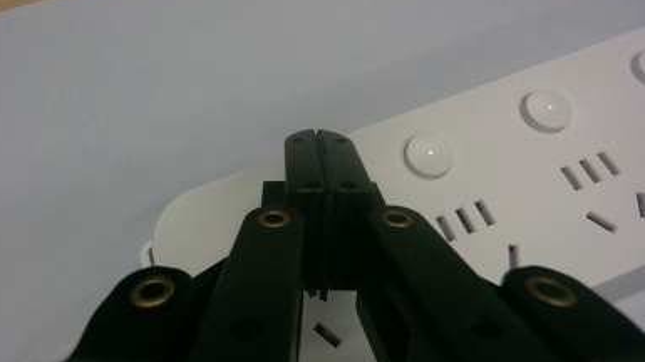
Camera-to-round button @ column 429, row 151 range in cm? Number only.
11.2
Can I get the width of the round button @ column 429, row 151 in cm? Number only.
1.4
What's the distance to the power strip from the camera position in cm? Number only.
11.1
